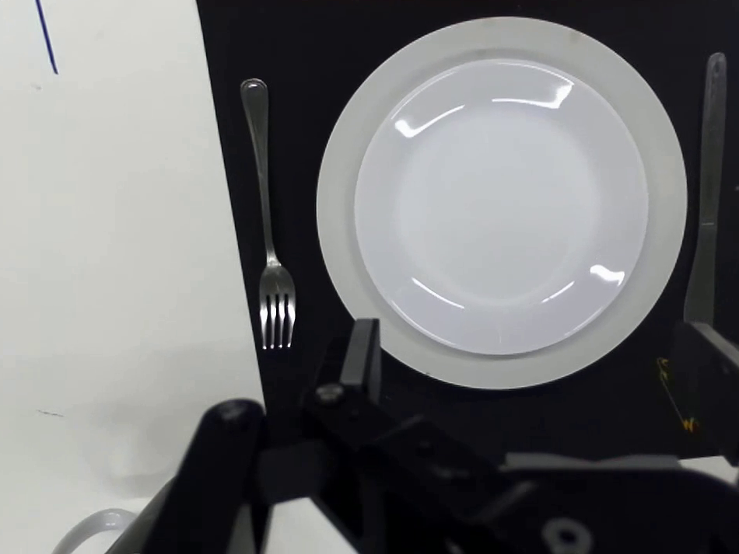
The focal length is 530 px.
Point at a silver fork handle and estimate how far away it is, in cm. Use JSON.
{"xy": [251, 88], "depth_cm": 35.8}
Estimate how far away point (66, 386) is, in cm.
39.7
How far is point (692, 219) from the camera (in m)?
0.373
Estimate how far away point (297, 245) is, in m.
0.376
